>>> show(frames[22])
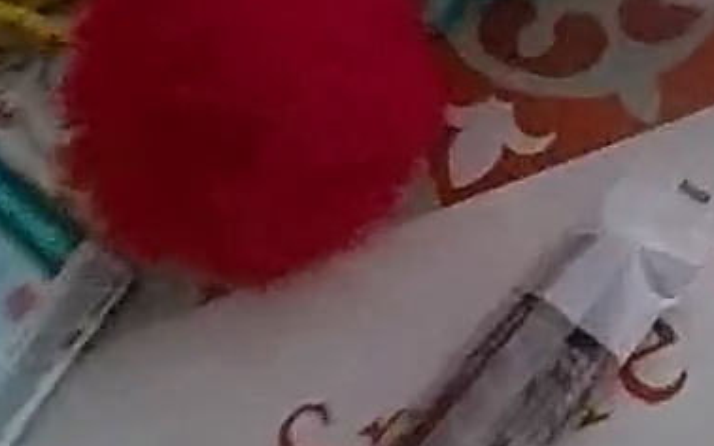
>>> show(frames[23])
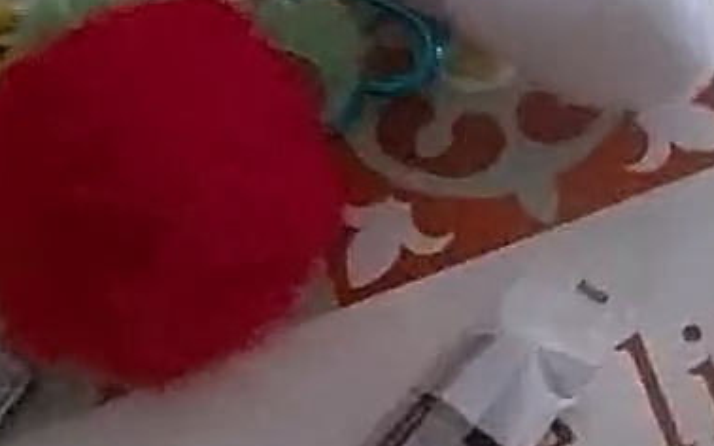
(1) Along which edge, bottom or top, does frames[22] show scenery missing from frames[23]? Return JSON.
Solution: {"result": "bottom"}
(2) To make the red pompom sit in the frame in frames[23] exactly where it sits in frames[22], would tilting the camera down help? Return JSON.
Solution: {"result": "yes"}
